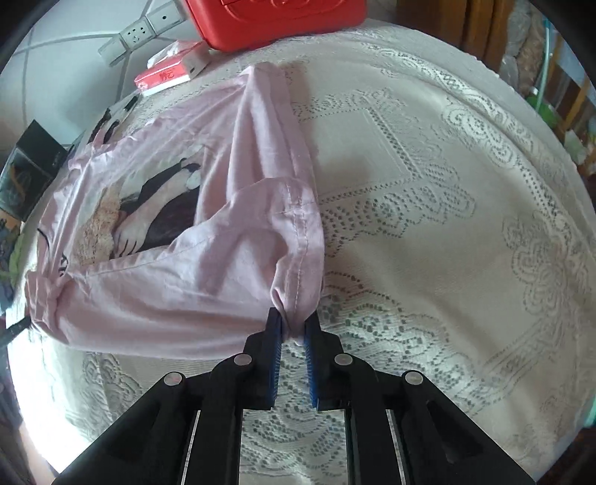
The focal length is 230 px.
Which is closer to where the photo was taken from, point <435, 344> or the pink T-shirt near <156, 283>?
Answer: point <435, 344>
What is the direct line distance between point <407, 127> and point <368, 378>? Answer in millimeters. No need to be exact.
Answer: 197
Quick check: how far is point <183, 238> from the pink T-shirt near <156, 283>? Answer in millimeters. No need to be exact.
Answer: 40
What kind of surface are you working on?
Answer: I'm working on a table covered with a pale, lace-patterned tablecloth.
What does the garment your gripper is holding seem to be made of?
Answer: Soft fabric, perhaps cotton
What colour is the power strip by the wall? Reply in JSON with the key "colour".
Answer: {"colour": "white"}
